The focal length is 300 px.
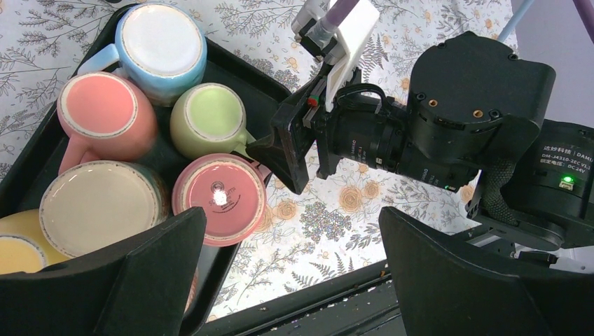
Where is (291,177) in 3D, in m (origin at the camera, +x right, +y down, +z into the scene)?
(-0.007, 0.006, 0.276)

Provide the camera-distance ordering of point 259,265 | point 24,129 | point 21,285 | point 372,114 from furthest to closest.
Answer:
point 259,265 → point 24,129 → point 372,114 → point 21,285

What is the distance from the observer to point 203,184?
0.881ft

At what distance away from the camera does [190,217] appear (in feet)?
0.417

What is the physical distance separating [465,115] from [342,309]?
377mm

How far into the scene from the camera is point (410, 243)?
11.0 centimetres

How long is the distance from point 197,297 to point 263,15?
15.27 inches

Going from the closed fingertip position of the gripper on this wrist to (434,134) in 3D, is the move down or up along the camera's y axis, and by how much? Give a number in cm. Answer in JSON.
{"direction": "up", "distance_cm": 4.0}

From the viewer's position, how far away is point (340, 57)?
0.204 m

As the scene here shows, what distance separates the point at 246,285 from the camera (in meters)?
0.395

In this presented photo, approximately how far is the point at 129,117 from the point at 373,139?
20.7cm

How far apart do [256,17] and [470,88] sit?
0.346 metres

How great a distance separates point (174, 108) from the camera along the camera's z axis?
0.943 ft

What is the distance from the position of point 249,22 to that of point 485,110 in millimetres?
354

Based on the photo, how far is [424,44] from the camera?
1.782ft

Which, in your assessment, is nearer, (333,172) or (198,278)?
(333,172)

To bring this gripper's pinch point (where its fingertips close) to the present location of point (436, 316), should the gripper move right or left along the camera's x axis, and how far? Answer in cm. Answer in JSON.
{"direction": "right", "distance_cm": 4.4}

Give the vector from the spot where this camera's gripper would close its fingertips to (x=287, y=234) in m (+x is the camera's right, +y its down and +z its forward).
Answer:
(-0.013, 0.070, 0.272)

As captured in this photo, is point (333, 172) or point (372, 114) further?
point (333, 172)

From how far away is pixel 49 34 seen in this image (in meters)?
0.324

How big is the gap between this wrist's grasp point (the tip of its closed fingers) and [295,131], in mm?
93

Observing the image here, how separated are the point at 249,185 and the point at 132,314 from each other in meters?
0.204

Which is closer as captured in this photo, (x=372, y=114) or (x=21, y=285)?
(x=21, y=285)

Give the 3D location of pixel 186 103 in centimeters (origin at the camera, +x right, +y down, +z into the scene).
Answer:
(-10.4, -6.3, 27.9)

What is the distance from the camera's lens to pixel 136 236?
0.335 ft

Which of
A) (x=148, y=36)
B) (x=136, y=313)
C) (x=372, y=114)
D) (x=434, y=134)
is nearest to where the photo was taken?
(x=136, y=313)

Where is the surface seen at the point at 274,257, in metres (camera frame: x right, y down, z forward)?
(-0.033, 0.119, 0.412)
